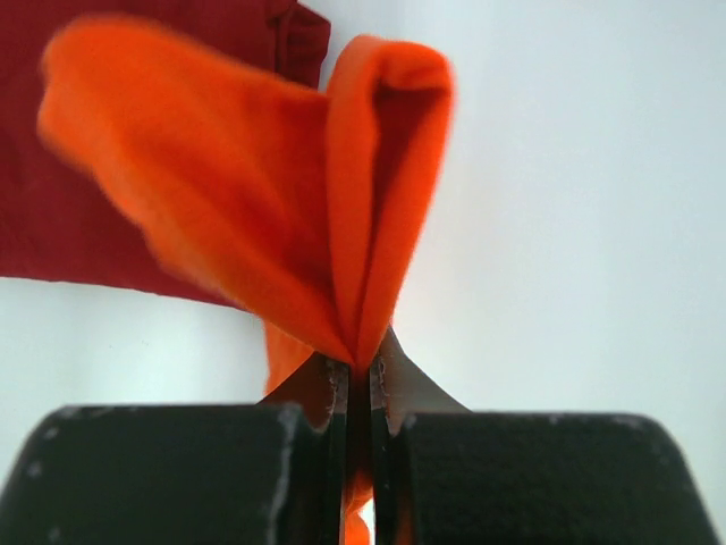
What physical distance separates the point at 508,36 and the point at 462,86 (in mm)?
48

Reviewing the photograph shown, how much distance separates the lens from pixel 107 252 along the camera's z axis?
31.6cm

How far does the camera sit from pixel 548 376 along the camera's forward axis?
0.341 meters

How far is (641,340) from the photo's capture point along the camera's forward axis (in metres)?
0.338

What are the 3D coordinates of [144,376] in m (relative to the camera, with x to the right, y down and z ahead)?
(-0.173, 0.085, 0.342)

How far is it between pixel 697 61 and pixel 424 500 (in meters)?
0.406

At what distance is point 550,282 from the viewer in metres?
0.334

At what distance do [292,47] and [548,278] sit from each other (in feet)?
0.820

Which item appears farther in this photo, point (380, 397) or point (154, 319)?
point (154, 319)

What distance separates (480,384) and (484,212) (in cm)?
13.2

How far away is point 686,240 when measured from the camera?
0.331 metres

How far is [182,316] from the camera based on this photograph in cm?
33.8

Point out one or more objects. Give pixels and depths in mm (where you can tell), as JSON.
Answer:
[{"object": "dark red t-shirt", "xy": [68, 226], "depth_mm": 314}, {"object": "orange t-shirt", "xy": [284, 204]}]

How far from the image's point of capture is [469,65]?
1.049 feet

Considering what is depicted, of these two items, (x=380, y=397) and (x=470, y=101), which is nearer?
(x=380, y=397)

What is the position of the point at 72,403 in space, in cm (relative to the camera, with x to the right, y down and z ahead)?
(-23.2, 10.7, 34.5)

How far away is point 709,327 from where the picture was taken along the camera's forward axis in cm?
33.7

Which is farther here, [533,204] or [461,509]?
[533,204]
